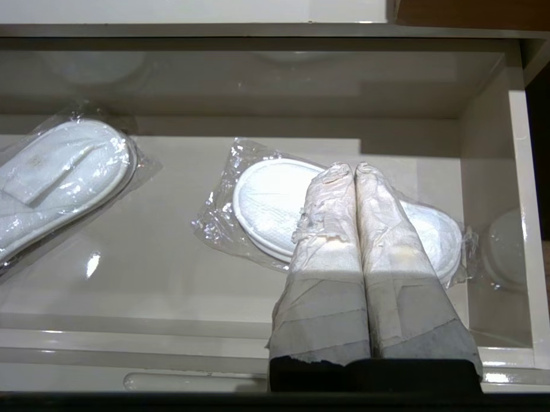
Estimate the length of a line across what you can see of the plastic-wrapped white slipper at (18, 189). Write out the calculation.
True span ≈ 9.9 cm
Edges: (3, 164), (47, 234)
Apparent span = √((47 − 3)² + (234 − 164)²) = 83 px
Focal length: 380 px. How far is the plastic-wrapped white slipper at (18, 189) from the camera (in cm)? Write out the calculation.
Depth = focal length × true span ÷ apparent span = 380 × 9.9 ÷ 83 = 45.3 cm
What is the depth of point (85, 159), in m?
0.46
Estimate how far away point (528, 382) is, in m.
0.27
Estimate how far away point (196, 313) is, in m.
0.46
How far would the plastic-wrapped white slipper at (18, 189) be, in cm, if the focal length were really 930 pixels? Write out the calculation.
Depth = focal length × true span ÷ apparent span = 930 × 9.9 ÷ 83 = 110.9 cm
